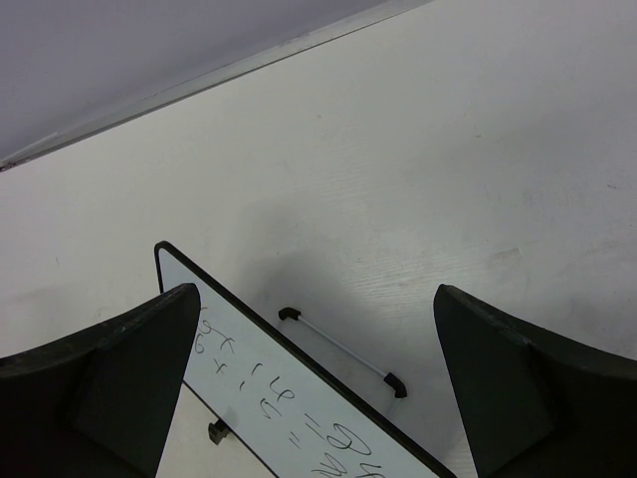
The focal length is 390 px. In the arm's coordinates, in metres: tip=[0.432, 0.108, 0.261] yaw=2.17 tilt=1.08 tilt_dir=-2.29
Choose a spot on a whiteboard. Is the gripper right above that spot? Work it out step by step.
Whiteboard: at (304, 423)
Where the gripper would land: (425, 294)
Error right in the picture ~ -0.078 m
Error up in the picture ~ -0.100 m
Picture right, in the arm's axes = (cos(yaw), sin(yaw)) = (cos(2.17), sin(2.17)) = (-0.564, 0.826)
Picture up, in the arm's axes = (-sin(yaw), cos(yaw)) = (-0.826, -0.564)
Move = error right * picture right + error up * picture up = -0.078 * (-0.564, 0.826) + (-0.100) * (-0.826, -0.564) = (0.127, -0.008) m
Target = tip + move = (0.432, 0.108) + (0.127, -0.008) = (0.559, 0.100) m
Length of the move = sqrt(0.127**2 + (-0.008)**2) = 0.127 m
Lined up (within 0.02 m)? 0.127 >= 0.02, so no
